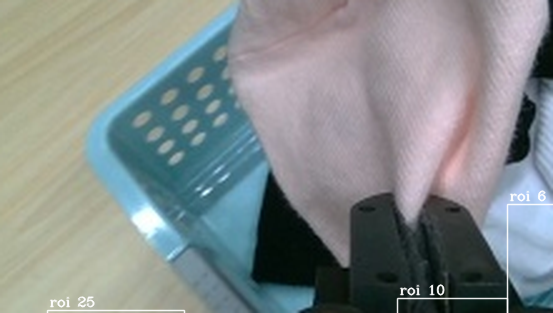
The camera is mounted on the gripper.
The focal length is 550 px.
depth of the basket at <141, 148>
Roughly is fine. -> 0.26 m
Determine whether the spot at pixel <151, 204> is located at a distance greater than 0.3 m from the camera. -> no
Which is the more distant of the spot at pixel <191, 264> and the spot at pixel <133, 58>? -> the spot at pixel <133, 58>
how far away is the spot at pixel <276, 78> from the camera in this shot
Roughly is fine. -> 0.17 m
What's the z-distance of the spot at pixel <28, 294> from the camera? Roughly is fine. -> 0.30 m
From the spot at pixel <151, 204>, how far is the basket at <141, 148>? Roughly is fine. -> 0.05 m
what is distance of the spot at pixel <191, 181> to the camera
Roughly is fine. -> 0.31 m
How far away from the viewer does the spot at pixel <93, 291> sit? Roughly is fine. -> 0.30 m
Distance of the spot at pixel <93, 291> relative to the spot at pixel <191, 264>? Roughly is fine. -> 0.11 m
